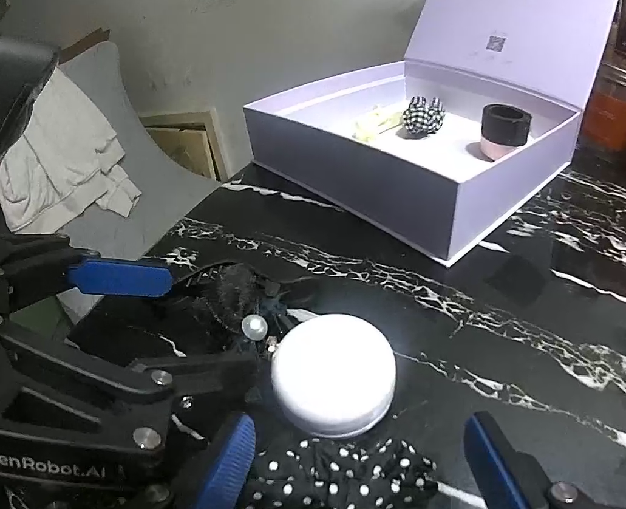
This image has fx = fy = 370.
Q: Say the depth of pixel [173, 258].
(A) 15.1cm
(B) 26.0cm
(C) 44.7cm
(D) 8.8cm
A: B
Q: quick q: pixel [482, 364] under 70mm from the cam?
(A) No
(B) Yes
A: A
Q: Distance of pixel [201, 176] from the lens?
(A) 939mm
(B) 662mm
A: A
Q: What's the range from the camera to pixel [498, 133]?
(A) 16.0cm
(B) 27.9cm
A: B
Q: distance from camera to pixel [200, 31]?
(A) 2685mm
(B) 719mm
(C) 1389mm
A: B
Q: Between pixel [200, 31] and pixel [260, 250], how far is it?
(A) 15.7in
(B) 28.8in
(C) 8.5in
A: B
